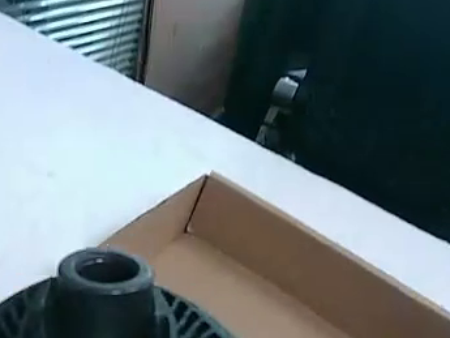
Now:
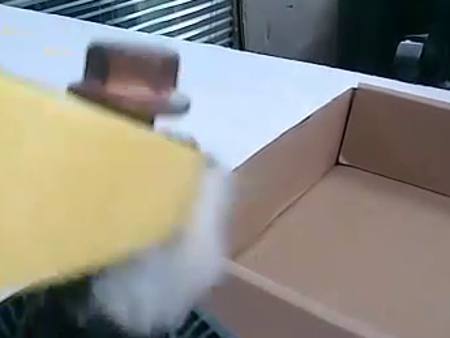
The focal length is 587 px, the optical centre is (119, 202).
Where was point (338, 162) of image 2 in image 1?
[186, 231]
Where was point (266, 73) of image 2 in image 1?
[152, 113]
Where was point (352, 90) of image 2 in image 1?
[205, 178]
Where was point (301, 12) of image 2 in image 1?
[207, 13]
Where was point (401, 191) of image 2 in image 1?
[227, 265]
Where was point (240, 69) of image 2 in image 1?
[130, 103]
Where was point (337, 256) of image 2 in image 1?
hidden
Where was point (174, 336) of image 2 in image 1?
on the gripper
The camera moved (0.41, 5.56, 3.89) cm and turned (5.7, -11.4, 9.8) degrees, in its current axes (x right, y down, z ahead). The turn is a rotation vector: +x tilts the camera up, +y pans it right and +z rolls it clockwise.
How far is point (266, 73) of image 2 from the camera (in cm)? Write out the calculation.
Same point in image 1: (152, 113)
Lens distortion: small
Without the rotation = (152, 113) rotated by (-5.7, 11.4, -9.8) degrees = (259, 156)
Shift in y = 156 − 73 = 83 px
Pixels from centre = 156 − 202 = -46 px
Depth = (focal length × move down − pixels from centre × move ahead) / shift = (587 × 5.56 − (-46) × 3.89) / 83 = (3263.72 − (-178.94)) / 83 = 3442.66 / 83 = 41.5 cm
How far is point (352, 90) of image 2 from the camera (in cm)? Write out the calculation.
Same point in image 1: (205, 178)
Lens distortion: small
Without the rotation = (205, 178) rotated by (-5.7, 11.4, -9.8) degrees = (328, 211)
Shift in y = 211 − 90 = 121 px
Pixels from centre = 211 − 202 = 9 px
Depth = (focal length × move down − pixels from centre × move ahead) / shift = (587 × 5.56 − 9 × 3.89) / 121 = (3263.72 − 35.01) / 121 = 3228.71 / 121 = 26.7 cm
